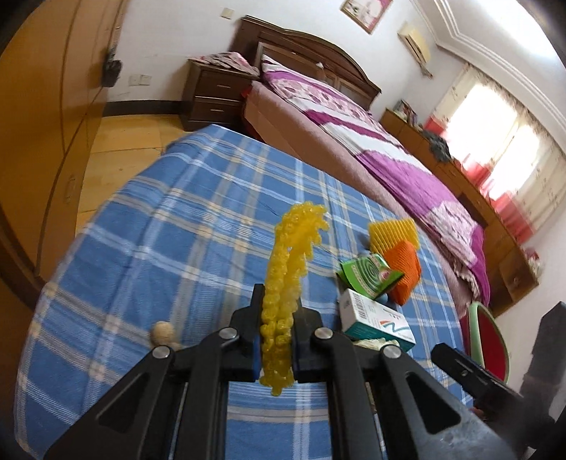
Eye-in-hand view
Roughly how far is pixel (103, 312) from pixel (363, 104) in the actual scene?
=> Roughly 310.6 centimetres in a straight line.
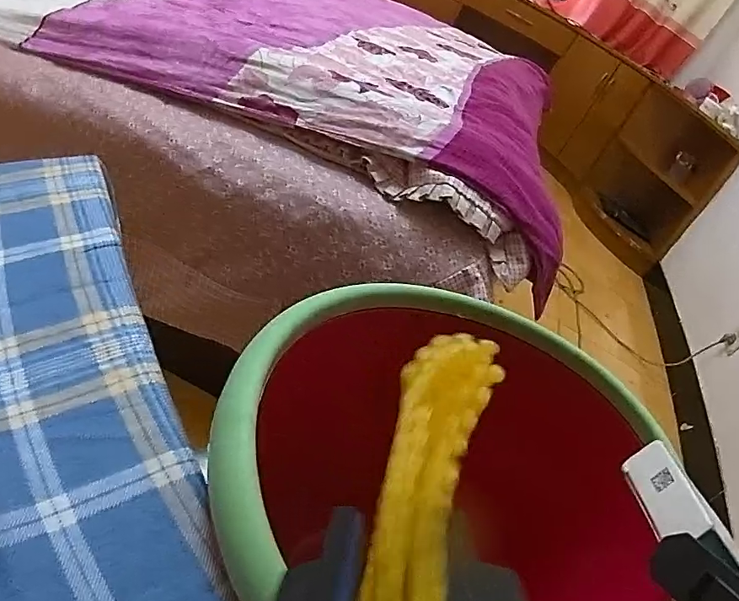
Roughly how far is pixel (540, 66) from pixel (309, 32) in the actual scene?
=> Roughly 202.5 centimetres in a straight line.
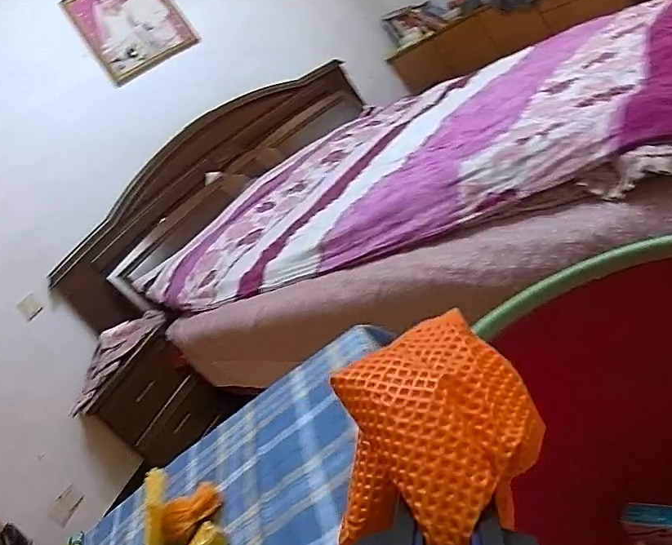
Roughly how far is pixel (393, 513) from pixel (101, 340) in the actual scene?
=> Roughly 205.4 centimetres in a straight line.
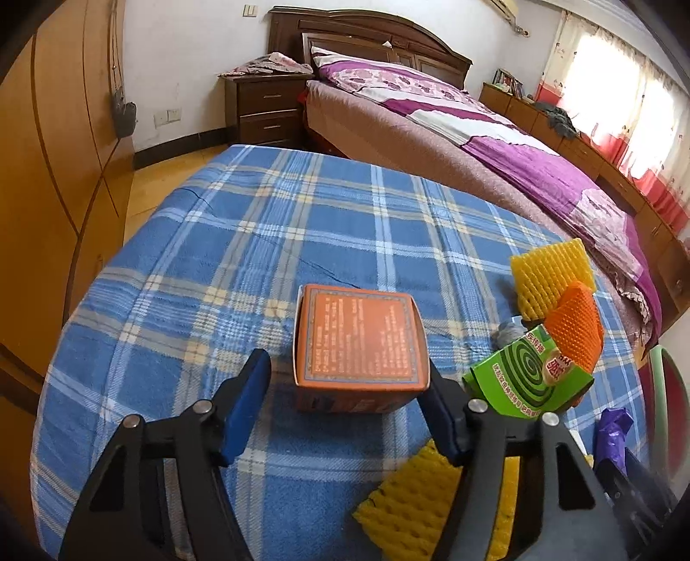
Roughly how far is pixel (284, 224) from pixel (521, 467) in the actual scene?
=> Roughly 20.2 centimetres in a straight line.
